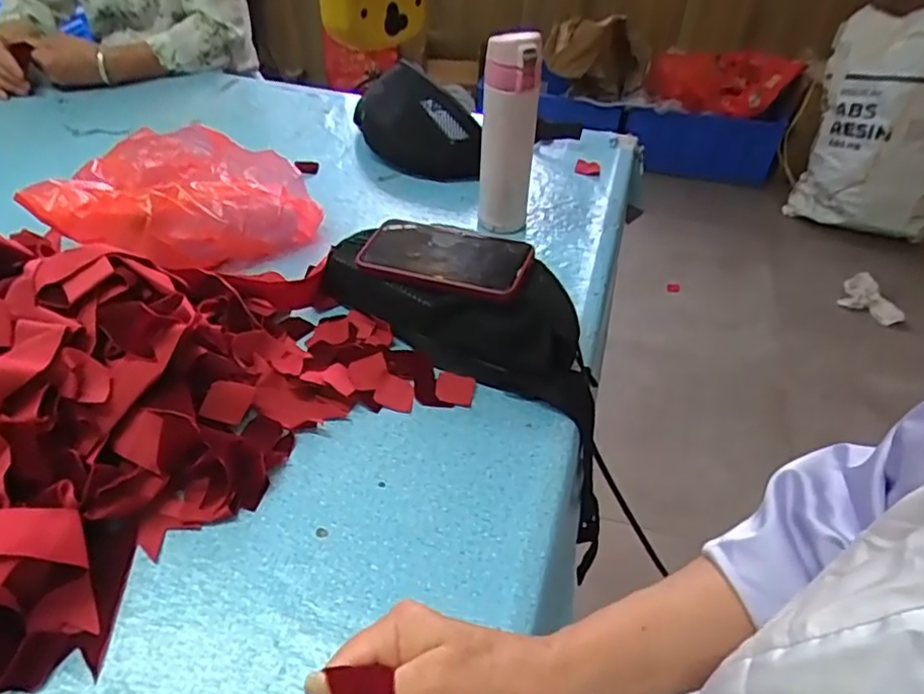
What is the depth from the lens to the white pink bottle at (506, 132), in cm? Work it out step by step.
Edge pixels: (515, 31), (503, 234)
Physical span parallel to the image plane ≈ 22.8 cm
Span in pixels = √((515 - 503)² + (234 - 31)²) = 203 px
Focal length ≈ 630 px
Distance from the camera = focal length · physical span / span in pixels = 630 · 22.8 / 203 = 70.8 cm
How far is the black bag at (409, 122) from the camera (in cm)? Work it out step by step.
Edge pixels: (365, 89), (478, 175)
Physical span parallel to the image plane ≈ 19.9 cm
Span in pixels = √((478 - 365)² + (175 - 89)²) = 142 px
Distance from the camera = focal length · physical span / span in pixels = 630 · 19.9 / 142 = 88.3 cm
